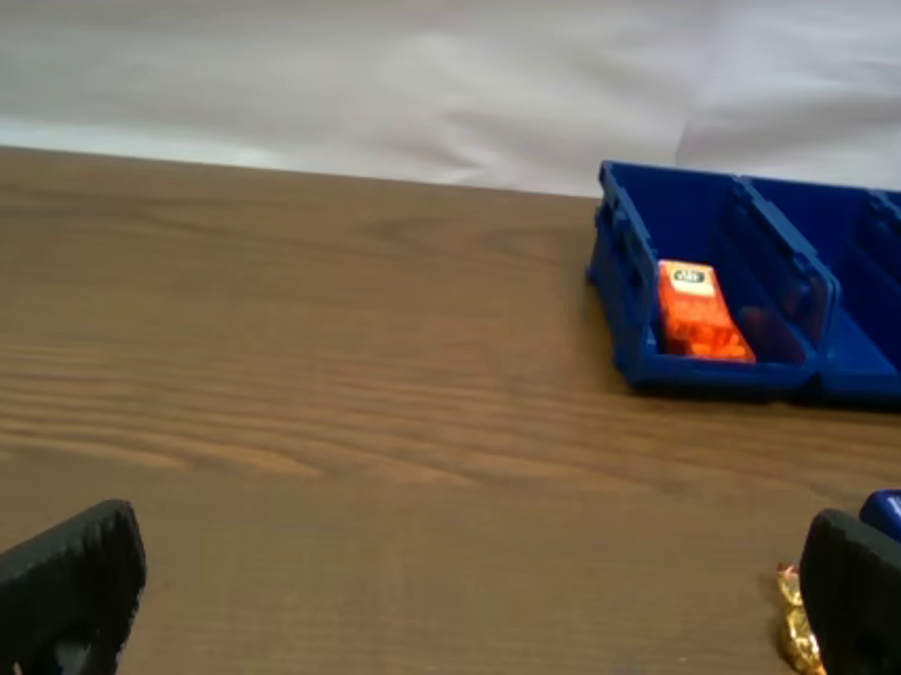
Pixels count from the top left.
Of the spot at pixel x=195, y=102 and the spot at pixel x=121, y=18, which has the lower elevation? spot at pixel x=195, y=102
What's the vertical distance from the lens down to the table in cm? 24.8
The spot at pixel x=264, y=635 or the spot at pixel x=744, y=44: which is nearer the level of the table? spot at pixel x=264, y=635
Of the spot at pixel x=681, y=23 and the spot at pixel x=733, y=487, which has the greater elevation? spot at pixel x=681, y=23
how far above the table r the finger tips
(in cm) 16.6
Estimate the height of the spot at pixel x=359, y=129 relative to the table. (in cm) 4.4
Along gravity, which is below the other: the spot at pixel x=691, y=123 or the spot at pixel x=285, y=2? spot at pixel x=691, y=123
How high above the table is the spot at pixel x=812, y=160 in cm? 5.7
